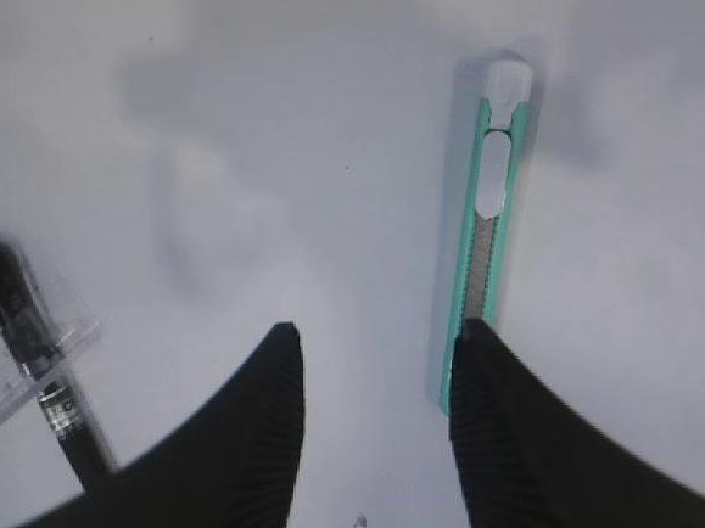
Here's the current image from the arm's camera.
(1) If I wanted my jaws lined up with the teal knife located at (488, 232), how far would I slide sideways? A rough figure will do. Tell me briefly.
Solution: Maybe 4 centimetres right.
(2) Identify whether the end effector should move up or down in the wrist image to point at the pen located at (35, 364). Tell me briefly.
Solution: I'd say down.
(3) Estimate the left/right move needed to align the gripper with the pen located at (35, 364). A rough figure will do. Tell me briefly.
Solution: Close to 14 centimetres left.
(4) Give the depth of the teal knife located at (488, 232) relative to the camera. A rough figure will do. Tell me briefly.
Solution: Somewhere near 20 centimetres.
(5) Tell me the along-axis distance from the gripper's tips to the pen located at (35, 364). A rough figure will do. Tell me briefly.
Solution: I'd say 10 centimetres.
